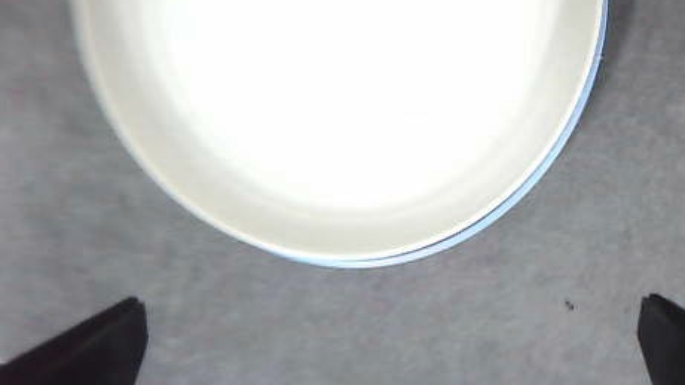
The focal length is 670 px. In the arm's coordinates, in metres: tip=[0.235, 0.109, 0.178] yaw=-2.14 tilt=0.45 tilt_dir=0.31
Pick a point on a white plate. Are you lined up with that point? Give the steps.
White plate: pixel (336, 24)
Going straight down, the gripper lands at: (529, 199)
Gap right in the picture ≈ -0.079 m
Gap up in the picture ≈ 0.070 m
Picture right, in the arm's axes = (cos(yaw), sin(yaw)) = (cos(-2.14), sin(-2.14)) = (-0.539, -0.842)
Picture up, in the arm's axes = (-sin(yaw), cos(yaw)) = (0.842, -0.539)
Move = gap right * picture right + gap up * picture up = -0.079 * (-0.539, -0.842) + 0.070 * (0.842, -0.539) = (0.102, 0.029) m
Goal = tip + move = (0.235, 0.109) + (0.102, 0.029) = (0.337, 0.138) m
Length of the move = sqrt(0.102^2 + 0.029^2) = 0.106 m
Lined up (within 0.02 m)? 0.106 >= 0.02, so no
